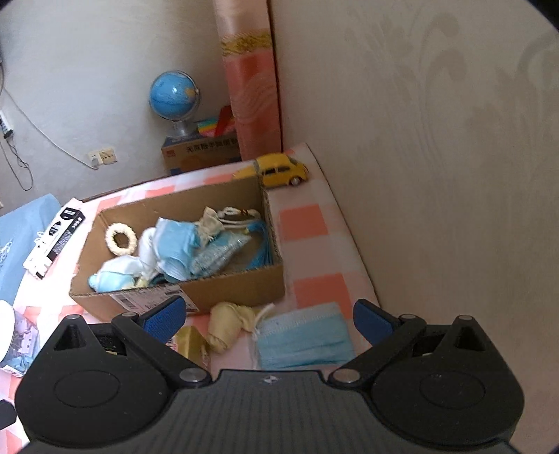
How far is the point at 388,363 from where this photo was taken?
0.201 feet

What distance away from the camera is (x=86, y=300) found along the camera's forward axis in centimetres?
21.7

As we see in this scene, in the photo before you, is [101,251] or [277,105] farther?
[277,105]

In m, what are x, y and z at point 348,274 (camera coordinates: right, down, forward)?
(0.087, 0.040, 0.285)

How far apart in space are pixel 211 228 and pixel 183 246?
6.5cm

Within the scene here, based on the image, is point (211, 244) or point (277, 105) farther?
point (277, 105)

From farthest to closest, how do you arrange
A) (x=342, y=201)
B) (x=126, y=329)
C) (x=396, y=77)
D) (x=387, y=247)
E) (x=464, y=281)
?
(x=342, y=201), (x=387, y=247), (x=396, y=77), (x=464, y=281), (x=126, y=329)

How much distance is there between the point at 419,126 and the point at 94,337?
20.6 cm

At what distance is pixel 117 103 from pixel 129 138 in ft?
0.664

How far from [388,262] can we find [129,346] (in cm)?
22.6

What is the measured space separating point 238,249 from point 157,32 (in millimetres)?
1117

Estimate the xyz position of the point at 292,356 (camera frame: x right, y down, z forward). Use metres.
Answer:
(0.018, 0.098, 0.202)

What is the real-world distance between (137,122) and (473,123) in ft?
4.393

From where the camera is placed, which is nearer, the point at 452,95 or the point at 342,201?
the point at 452,95

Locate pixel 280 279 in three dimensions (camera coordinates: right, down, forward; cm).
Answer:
(0.8, 3.7, 23.8)

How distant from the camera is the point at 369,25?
15.5 centimetres

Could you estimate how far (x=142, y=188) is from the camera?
0.443 m

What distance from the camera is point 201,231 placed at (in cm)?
30.7

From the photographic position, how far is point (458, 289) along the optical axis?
0.426 feet

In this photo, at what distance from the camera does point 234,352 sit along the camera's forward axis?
23.8 cm

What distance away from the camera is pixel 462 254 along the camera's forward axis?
12.4cm

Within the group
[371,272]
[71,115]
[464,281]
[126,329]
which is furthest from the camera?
[71,115]

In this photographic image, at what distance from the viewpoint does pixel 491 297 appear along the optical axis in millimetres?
100
